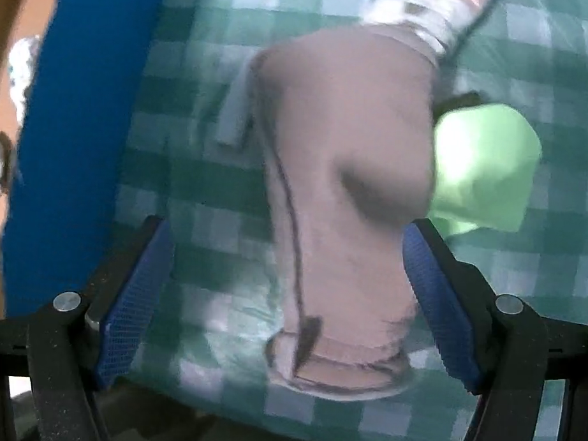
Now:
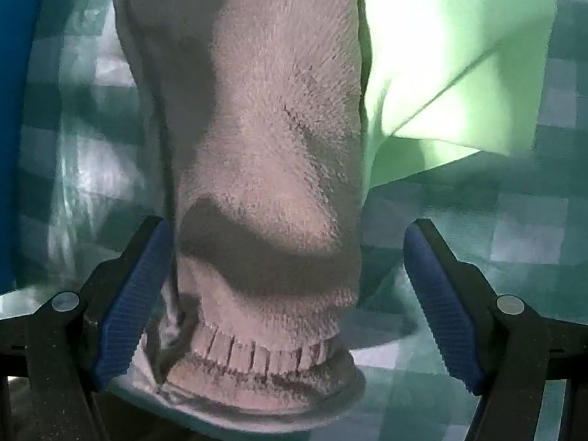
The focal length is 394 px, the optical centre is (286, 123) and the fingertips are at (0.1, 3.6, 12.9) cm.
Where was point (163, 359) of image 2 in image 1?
[294, 361]
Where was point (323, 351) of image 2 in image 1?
[396, 347]
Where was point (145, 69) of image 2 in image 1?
[278, 169]
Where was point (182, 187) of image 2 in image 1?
[310, 252]
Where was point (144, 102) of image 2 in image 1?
[277, 191]
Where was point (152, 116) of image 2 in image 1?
[285, 202]
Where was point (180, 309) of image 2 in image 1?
[303, 325]
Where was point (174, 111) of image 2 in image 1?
[305, 201]
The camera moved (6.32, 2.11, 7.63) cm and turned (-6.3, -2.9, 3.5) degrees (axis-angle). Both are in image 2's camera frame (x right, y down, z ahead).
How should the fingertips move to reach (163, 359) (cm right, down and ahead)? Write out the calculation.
Same point in image 1: (294, 361)
Lens distortion: too large to triangulate
Depth by eye ≈ 11.3 cm
Right of the camera ≈ -4.2 cm
Down from the camera ≈ 8.1 cm
Offset = (right, down, depth) - fingertips = (-4.2, 8.1, 11.3) - (0.1, 3.6, 12.9) = (-4.3, 4.5, -1.6) cm
Would closing now pinch that exact spot? no
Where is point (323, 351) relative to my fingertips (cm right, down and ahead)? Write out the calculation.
Same point in image 1: (396, 347)
Lens distortion: too large to triangulate
Depth by eye ≈ 11.5 cm
Right of the camera ≈ 1.2 cm
Down from the camera ≈ 7.6 cm
Offset = (right, down, depth) - fingertips = (1.2, 7.6, 11.5) - (0.1, 3.6, 12.9) = (1.1, 4.0, -1.4) cm
Would closing now pinch that exact spot? no
